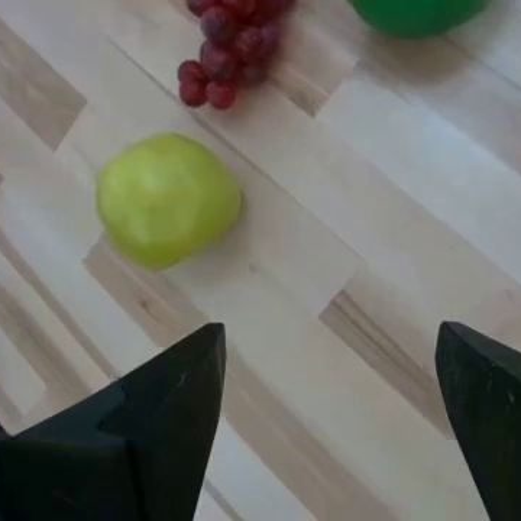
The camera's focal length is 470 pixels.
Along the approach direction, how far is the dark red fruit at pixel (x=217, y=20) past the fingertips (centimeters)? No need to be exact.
approximately 19 centimeters
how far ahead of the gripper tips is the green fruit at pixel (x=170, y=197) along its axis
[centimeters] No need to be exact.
approximately 14 centimeters
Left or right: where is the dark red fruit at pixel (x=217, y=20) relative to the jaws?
left
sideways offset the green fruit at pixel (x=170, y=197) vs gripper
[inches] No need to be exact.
3 inches to the left
